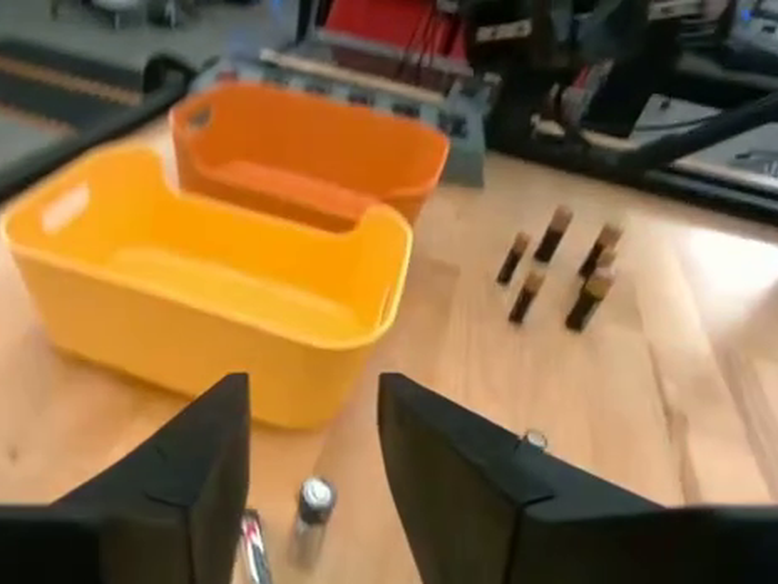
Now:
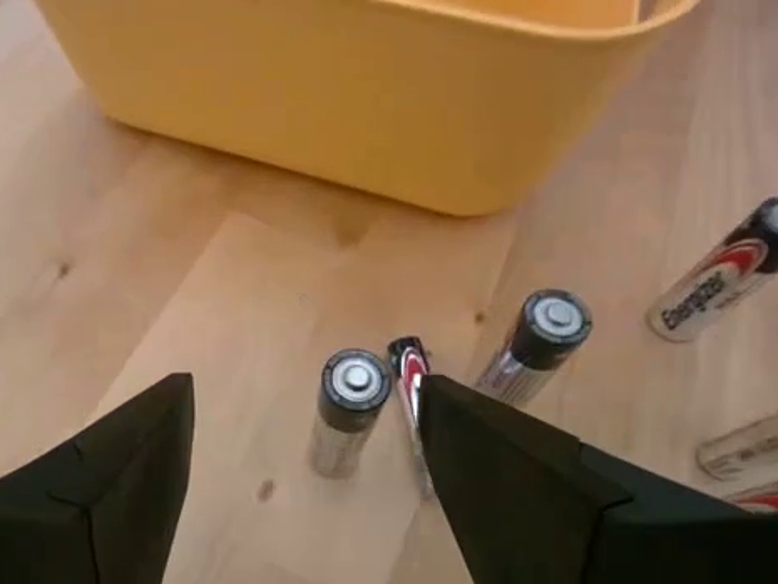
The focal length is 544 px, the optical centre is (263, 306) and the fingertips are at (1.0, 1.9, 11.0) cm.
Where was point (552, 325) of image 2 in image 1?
[316, 498]
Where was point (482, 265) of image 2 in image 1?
[302, 462]
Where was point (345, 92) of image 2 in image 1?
[213, 356]
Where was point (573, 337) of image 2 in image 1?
[325, 506]
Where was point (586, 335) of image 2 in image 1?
[333, 505]
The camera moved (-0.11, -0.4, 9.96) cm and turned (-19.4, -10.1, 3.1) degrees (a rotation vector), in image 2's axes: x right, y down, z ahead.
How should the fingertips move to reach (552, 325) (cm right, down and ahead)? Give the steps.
Same point in image 1: (316, 498)
Lens distortion: small
Without the rotation = (316, 498) rotated by (19.4, 10.1, -3.1) degrees = (416, 303)
Shift in x = 416 - 552 = -136 px
Pixels from centre = 416 - 263 = 153 px
Depth = (focal length * move right - pixels from centre * move ahead) / shift = (544 * (-0.11) - 153 * 9.96) / (-136) = (-59.84 - 1523.88) / (-136) = -1583.72 / (-136) = 11.6 cm
Right of the camera = (x - centre x) * depth / focal length = (552 - 263) * 11.6 / 544 = 6.2 cm
Down from the camera = (y - centre y) * depth / focal length = (325 - 306) * 11.6 / 544 = 0.4 cm
From the fingertips = (right, down, depth) - fingertips = (6.2, 0.4, 11.6) - (1.0, 1.9, 11.0) = (5.2, -1.5, 0.6) cm
Between the fingers? no
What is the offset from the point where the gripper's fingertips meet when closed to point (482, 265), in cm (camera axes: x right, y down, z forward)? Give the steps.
Same point in image 1: (302, 462)
Lens distortion: small
Without the rotation = (302, 462) rotated by (19.4, 10.1, -3.1) degrees = (402, 270)
Shift in x = 402 - 482 = -80 px
Pixels from centre = 402 - 263 = 139 px
Depth = (focal length * move right - pixels from centre * move ahead) / shift = (544 * (-0.11) - 139 * 9.96) / (-80) = (-59.84 - 1384.44) / (-80) = -1444.28 / (-80) = 18.1 cm
Right of the camera = (x - centre x) * depth / focal length = (482 - 263) * 18.1 / 544 = 7.3 cm
Down from the camera = (y - centre y) * depth / focal length = (265 - 306) * 18.1 / 544 = -1.4 cm
From the fingertips = (right, down, depth) - fingertips = (7.3, -1.4, 18.1) - (1.0, 1.9, 11.0) = (6.3, -3.3, 7.1) cm
Between the fingers? no
